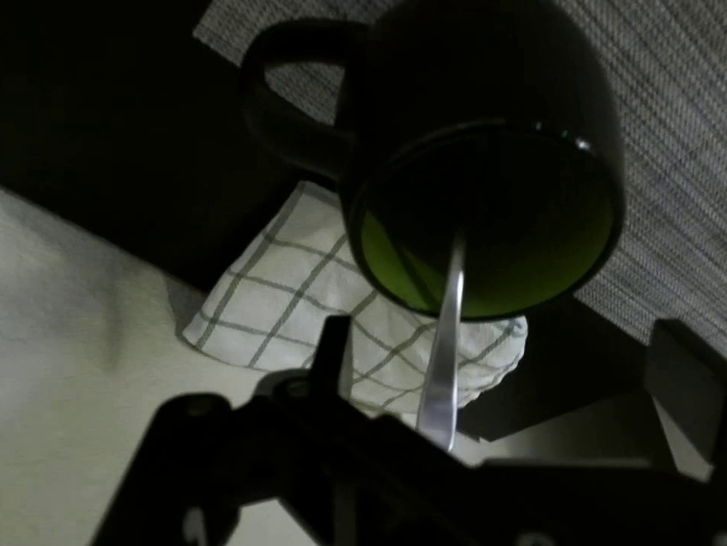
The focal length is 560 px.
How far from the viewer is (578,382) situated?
0.444 m

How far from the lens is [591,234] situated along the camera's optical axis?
179 mm

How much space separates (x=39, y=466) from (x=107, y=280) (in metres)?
0.109

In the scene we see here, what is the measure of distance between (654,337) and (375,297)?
0.688ft

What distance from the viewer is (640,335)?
39.3 centimetres

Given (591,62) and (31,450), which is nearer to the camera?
(591,62)

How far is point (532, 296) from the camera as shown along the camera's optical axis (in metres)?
0.199

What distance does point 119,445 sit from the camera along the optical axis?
0.298m

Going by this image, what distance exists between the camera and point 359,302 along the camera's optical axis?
1.159ft

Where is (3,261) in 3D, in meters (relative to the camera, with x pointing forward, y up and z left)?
(0.297, 0.006, 0.185)

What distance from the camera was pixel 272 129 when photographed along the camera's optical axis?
0.173m

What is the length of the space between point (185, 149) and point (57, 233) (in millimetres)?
99

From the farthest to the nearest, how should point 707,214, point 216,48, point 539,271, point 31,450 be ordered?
point 707,214 → point 31,450 → point 216,48 → point 539,271

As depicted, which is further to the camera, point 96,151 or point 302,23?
point 96,151

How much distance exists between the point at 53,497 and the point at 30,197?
6.21 inches

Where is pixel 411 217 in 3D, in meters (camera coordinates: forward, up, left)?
(0.191, 0.019, -0.017)

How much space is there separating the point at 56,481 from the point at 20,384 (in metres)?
0.050

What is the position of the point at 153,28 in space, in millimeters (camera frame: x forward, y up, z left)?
(238, 102, 88)

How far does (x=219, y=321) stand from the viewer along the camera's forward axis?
34.3 centimetres

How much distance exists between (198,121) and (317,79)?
64mm

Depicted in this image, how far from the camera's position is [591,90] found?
0.554 ft

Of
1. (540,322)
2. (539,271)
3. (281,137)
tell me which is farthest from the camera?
(540,322)

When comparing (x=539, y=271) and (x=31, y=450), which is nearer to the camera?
(x=539, y=271)
